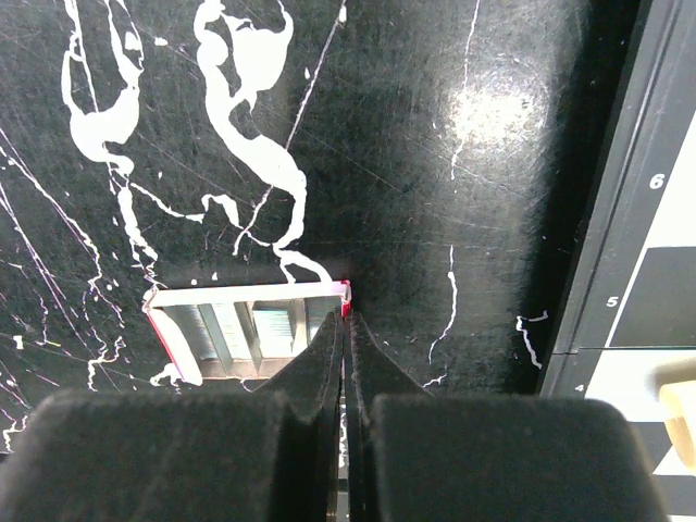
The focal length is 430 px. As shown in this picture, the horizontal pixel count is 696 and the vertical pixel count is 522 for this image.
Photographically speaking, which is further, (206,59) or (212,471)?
(206,59)

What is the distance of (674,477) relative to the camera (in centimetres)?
16.5

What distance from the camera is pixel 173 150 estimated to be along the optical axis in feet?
0.39

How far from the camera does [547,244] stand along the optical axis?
128 mm

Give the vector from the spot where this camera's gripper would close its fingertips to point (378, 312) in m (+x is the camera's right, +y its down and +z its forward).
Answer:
(0.012, -0.003, 0.000)

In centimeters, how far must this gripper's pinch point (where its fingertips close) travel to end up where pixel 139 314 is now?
7.6

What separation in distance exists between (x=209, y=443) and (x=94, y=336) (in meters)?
0.16

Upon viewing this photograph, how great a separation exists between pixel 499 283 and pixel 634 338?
1.58 inches

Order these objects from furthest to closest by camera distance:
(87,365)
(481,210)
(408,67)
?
1. (87,365)
2. (481,210)
3. (408,67)

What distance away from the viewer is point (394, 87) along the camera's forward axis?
104mm

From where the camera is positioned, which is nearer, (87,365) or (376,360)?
(376,360)

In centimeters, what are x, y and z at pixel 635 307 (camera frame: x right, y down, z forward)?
(7.8, 1.1, 11.4)

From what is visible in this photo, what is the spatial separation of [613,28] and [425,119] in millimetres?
45

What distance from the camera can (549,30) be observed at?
0.10 m

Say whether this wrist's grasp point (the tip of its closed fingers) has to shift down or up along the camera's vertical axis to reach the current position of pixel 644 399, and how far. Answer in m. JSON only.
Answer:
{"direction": "down", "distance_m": 0.024}

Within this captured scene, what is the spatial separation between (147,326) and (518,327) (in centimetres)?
13.6

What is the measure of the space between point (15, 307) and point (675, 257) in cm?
21.4

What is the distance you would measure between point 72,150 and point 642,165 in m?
0.14

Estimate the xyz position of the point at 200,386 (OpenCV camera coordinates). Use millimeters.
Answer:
(-61, 50, 176)

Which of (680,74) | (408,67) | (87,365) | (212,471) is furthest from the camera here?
(87,365)

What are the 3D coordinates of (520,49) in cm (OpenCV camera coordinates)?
(4.0, -5.0, 9.7)

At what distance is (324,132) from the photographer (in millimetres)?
112

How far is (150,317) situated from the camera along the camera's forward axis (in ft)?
0.51

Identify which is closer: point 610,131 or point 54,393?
point 610,131

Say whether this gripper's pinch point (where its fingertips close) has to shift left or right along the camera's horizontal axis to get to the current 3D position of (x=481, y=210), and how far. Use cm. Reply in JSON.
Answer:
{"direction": "right", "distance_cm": 4.0}

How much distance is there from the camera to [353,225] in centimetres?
12.9

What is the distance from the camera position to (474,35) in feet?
0.32
